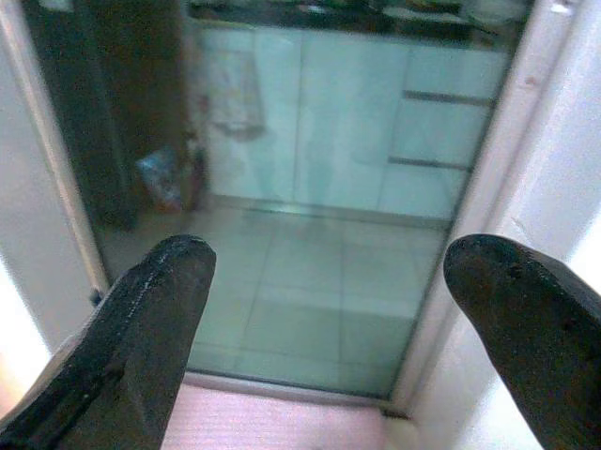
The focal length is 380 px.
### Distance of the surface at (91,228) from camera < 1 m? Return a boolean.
True

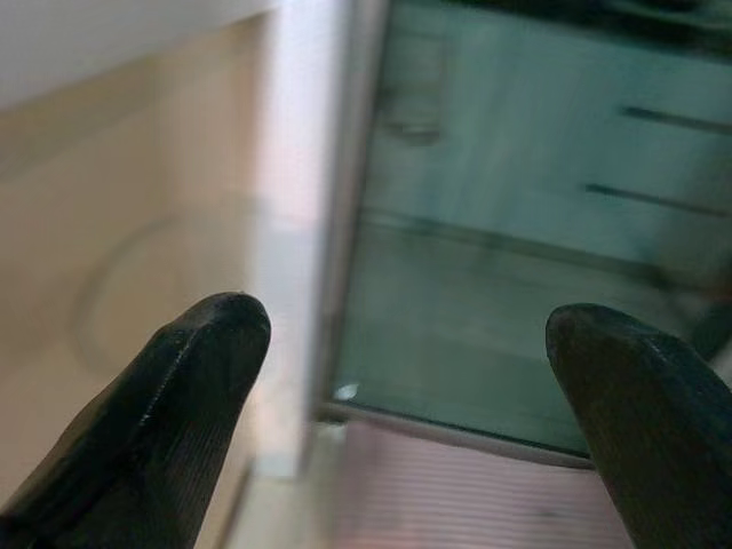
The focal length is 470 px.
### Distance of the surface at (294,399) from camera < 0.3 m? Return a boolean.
False

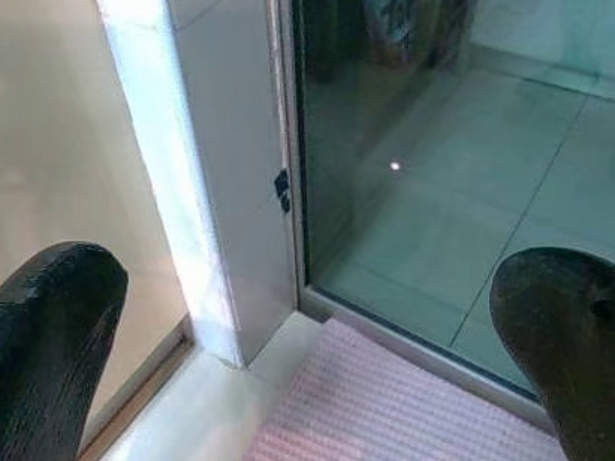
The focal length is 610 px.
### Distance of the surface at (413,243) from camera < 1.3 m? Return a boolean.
True

